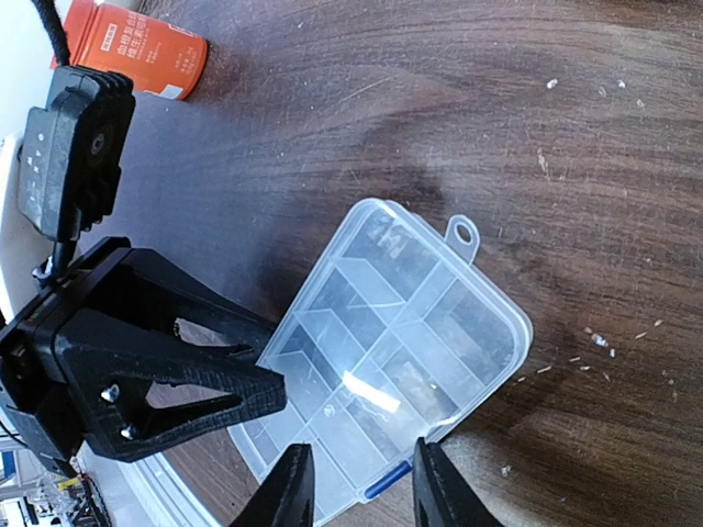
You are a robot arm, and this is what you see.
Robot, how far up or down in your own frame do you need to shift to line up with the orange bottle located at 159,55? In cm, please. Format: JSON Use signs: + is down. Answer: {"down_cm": -13.3}
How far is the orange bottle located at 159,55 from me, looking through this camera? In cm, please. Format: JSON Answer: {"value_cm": 19.6}
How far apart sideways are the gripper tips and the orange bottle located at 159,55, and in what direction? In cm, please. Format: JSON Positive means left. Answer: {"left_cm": 13.2}
